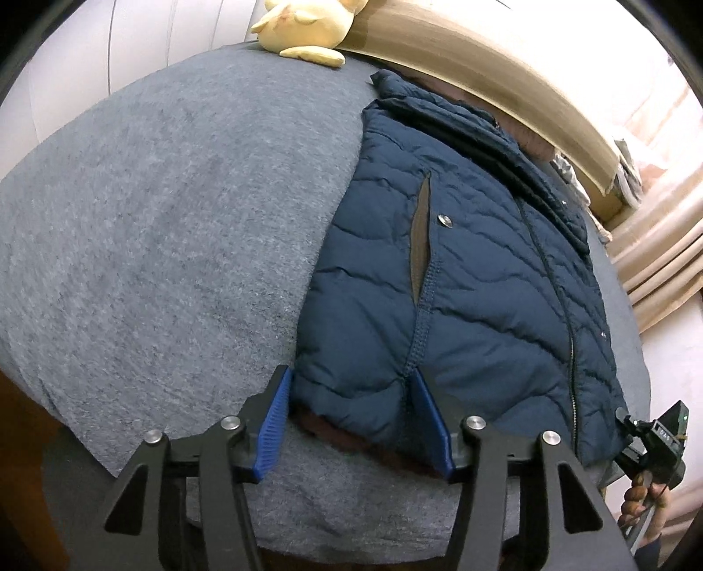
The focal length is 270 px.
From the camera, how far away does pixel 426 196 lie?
0.20m

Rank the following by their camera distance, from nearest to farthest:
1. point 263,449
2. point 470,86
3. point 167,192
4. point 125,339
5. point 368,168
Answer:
point 263,449, point 125,339, point 167,192, point 368,168, point 470,86

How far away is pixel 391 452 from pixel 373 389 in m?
0.04

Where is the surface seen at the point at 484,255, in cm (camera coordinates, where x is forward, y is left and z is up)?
(17.5, -9.4, 3.2)

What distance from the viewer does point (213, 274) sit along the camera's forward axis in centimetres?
12.9

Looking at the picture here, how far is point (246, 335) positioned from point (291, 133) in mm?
181

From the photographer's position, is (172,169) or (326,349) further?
(172,169)

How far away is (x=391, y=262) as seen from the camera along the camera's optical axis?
148 millimetres

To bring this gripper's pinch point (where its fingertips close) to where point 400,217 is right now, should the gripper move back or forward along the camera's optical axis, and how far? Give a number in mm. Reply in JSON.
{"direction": "forward", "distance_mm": 39}

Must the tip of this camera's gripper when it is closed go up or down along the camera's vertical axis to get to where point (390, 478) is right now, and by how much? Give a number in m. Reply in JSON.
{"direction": "down", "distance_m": 0.057}

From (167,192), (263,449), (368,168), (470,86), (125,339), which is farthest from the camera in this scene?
(470,86)

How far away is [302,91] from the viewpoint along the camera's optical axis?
253mm

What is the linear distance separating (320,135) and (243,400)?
0.731ft

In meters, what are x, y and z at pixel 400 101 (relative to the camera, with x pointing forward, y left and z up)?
(0.263, -0.060, 0.247)

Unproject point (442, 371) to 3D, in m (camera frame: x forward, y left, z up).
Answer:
(0.123, -0.044, -0.035)

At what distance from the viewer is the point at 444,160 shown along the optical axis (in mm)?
247

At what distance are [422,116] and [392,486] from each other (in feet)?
1.19

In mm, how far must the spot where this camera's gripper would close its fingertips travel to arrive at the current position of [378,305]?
35

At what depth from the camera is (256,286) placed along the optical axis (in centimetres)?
13.6

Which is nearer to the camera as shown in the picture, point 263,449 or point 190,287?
point 263,449

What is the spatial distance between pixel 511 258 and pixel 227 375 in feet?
0.70

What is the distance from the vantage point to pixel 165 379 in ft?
0.33

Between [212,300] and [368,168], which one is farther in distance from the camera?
[368,168]

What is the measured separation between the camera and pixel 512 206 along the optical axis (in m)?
0.27

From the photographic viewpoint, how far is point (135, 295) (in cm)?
10.7

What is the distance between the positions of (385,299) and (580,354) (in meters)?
0.19

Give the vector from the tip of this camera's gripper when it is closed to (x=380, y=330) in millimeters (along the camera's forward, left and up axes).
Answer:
(-4, -13, 21)
